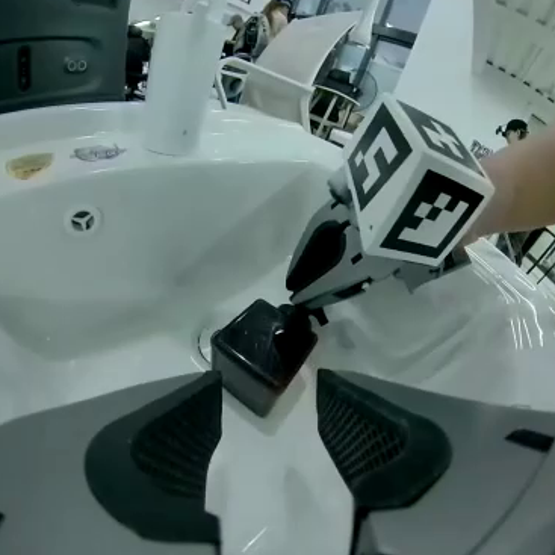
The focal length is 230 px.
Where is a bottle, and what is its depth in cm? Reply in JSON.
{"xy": [265, 347], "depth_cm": 18.8}
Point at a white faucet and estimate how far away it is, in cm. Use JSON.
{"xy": [177, 79], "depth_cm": 14.0}
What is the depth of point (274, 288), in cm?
31.9
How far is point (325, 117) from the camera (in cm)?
218.1
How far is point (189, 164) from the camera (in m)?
0.184
